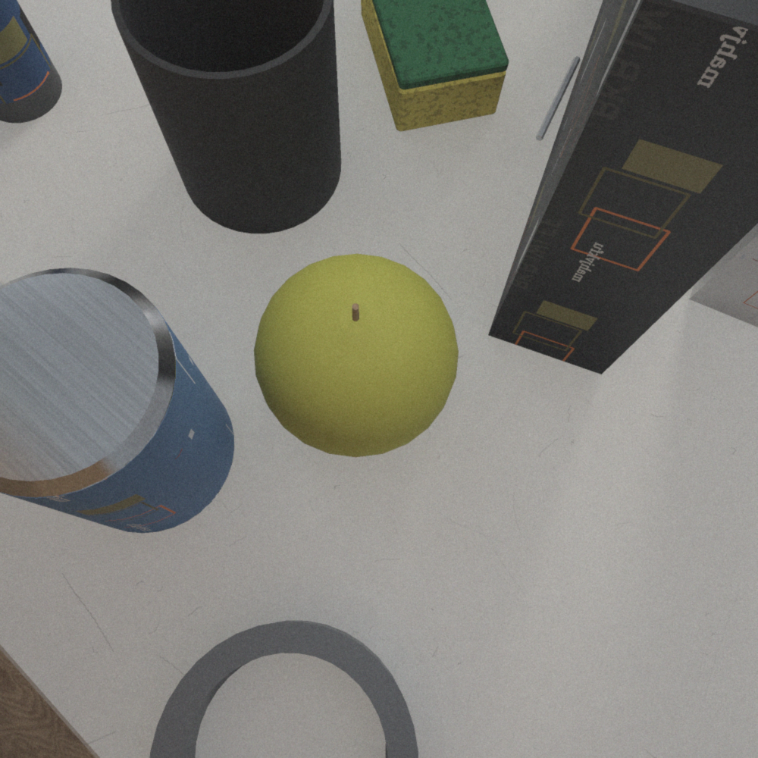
Operator: Looking at this photo, what's the depth of point (79, 96)? A rough figure will do.
Robot: 37 centimetres
Operator: How far back is point (114, 161) relative to the can @ (104, 405), as seen by the camera? A rough figure will do.
Robot: 16 centimetres
Operator: Find the depth of point (455, 79). A rough figure will do.
Robot: 34 centimetres
Operator: Compute the depth of point (182, 695) in camera coordinates. A rough figure will do.
Robot: 25 centimetres
Operator: Taking depth into account, what's the distance between point (114, 161) and the can @ (104, 405)? A rough figure will do.
Robot: 21 centimetres
Operator: Give the depth of point (23, 504) relative to the camera. A rough figure will do.
Robot: 30 centimetres
Operator: Estimate how far point (79, 96) lies from point (289, 268) in the physical scene. A rough figure will do.
Robot: 16 centimetres
